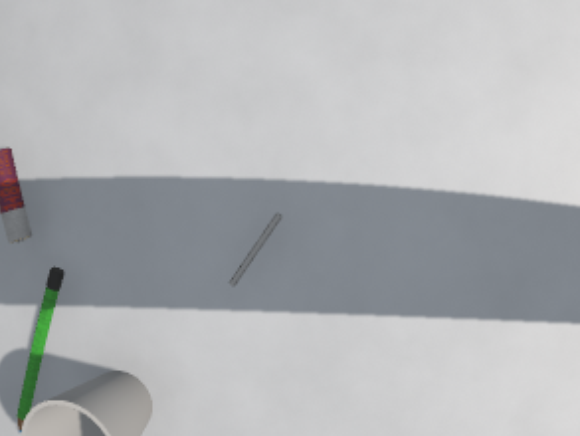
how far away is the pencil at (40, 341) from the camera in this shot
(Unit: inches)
Roughly 15.6 in.
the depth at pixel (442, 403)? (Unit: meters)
0.367 m, roughly.
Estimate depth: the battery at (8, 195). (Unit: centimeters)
Estimated at 38.2 cm.
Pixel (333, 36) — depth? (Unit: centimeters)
That's 35.8 cm.
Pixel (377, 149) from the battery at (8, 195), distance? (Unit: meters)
approx 0.249 m
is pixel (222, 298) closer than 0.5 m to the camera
Yes
